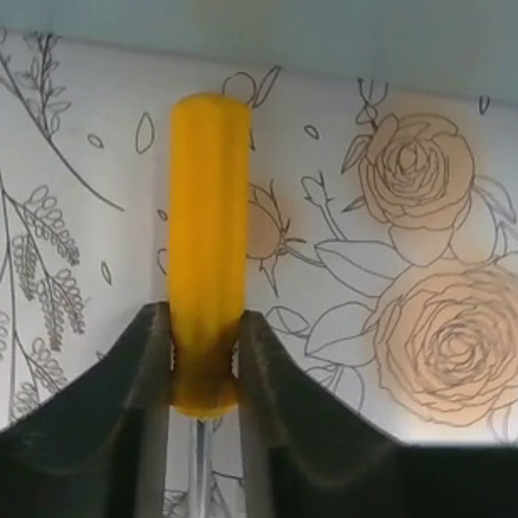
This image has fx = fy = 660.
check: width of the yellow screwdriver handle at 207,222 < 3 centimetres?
yep

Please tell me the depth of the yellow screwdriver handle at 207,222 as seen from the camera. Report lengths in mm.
Estimated at 136 millimetres.

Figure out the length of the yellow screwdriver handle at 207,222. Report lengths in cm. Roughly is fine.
Approximately 7 centimetres.

